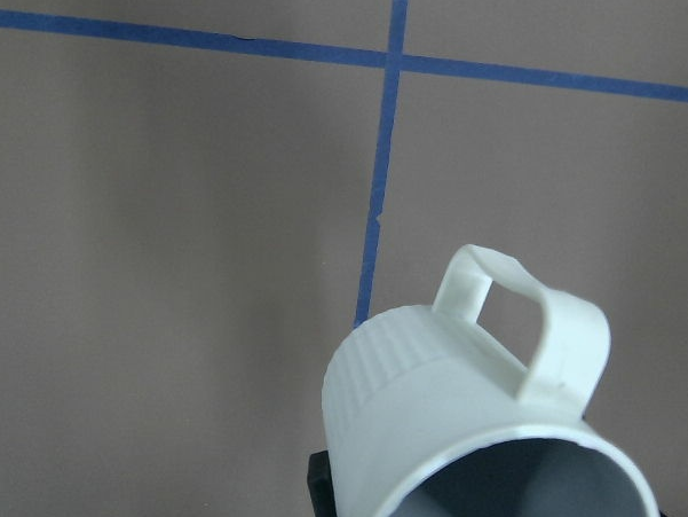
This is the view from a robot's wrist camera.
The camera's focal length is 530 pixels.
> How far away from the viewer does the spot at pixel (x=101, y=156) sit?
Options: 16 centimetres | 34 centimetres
34 centimetres
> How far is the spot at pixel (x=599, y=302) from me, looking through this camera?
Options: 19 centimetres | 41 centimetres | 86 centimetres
41 centimetres
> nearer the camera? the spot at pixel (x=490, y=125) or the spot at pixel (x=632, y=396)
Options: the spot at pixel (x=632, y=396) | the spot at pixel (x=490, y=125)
the spot at pixel (x=490, y=125)
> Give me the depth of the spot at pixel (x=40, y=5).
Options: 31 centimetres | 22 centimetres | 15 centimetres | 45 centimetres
31 centimetres
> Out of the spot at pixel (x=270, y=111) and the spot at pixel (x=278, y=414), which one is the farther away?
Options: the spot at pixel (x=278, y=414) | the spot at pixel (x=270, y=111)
the spot at pixel (x=278, y=414)
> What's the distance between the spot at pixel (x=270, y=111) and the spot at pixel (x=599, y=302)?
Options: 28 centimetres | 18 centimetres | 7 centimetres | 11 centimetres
28 centimetres
